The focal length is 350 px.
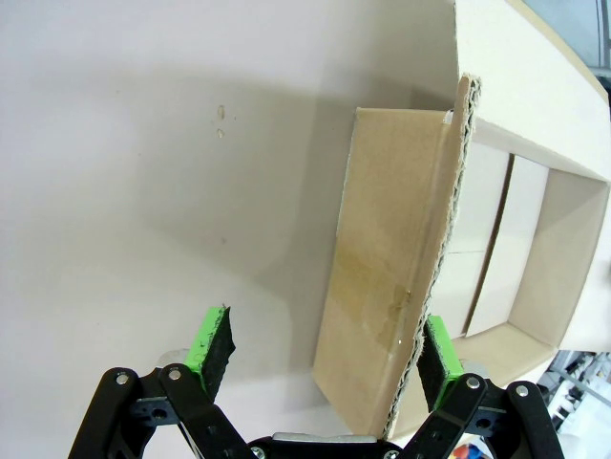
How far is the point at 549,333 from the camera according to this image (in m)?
0.398

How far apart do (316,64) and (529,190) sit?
33.6 cm

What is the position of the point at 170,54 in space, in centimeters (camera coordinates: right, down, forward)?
(-9.0, -12.0, 19.8)

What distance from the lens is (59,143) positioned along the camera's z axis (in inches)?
7.26

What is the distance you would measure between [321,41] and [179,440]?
0.387 metres

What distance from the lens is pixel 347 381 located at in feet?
0.838

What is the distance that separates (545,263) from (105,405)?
52.2cm

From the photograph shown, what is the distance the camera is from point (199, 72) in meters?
0.210

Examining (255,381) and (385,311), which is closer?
(385,311)

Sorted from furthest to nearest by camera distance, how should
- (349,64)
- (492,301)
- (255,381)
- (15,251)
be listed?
1. (492,301)
2. (255,381)
3. (349,64)
4. (15,251)

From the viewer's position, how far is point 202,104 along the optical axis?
0.218m

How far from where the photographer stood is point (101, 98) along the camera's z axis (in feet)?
0.617

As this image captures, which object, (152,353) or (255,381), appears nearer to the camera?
(152,353)

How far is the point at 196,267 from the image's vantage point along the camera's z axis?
0.252 m

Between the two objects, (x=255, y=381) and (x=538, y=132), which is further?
(x=255, y=381)

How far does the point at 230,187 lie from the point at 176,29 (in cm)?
12.1

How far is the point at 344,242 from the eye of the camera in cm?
27.3

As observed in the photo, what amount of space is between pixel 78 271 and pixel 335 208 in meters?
0.209

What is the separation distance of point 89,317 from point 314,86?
24.9cm

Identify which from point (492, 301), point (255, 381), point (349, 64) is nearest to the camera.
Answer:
point (349, 64)

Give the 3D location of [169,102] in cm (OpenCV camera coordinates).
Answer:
(-9.1, -8.8, 20.9)

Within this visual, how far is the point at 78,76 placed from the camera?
0.176 metres

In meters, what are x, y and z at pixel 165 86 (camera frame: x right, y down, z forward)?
(-0.093, -0.098, 0.204)
